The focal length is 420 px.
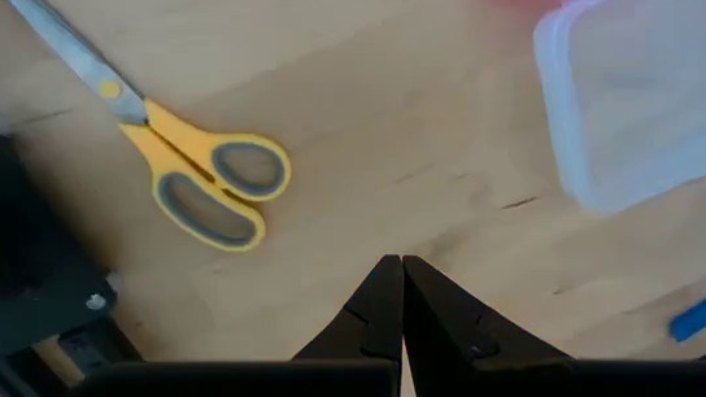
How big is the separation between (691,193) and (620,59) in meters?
0.133

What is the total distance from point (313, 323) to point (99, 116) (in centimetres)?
19.1

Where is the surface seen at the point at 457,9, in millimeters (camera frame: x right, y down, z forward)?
(60, -109, 243)

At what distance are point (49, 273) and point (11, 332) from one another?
43mm

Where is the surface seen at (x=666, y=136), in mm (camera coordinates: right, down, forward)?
(218, -43, 288)

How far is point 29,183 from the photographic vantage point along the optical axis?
220 millimetres

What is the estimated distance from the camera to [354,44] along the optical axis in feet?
0.792

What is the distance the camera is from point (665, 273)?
340 mm

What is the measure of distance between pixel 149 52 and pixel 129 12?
0.069 ft

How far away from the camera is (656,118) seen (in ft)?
0.926

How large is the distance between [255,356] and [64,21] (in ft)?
0.782

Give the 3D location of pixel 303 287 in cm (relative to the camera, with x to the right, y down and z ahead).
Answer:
(-3.5, 6.2, 29.3)

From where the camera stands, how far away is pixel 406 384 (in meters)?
0.340

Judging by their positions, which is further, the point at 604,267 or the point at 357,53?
the point at 604,267

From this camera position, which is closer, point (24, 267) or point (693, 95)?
point (24, 267)

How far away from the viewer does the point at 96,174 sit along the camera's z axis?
245 millimetres

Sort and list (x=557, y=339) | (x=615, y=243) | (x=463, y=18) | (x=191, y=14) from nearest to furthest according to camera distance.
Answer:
(x=191, y=14) → (x=463, y=18) → (x=615, y=243) → (x=557, y=339)

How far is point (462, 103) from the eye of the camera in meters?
0.263

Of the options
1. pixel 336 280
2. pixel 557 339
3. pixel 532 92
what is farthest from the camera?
pixel 557 339

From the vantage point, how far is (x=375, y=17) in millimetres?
238

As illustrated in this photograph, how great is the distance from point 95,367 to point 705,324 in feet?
1.583

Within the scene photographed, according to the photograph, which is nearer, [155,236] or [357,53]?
[357,53]

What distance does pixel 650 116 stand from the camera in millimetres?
281
